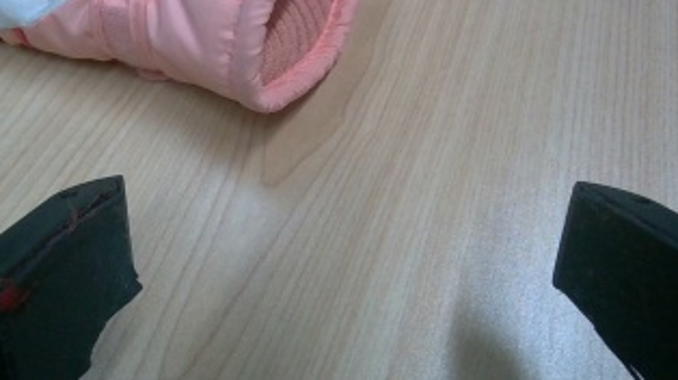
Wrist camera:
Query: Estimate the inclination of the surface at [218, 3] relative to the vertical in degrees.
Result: 48
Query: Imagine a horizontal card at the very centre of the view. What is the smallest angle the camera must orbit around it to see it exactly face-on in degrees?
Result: 33
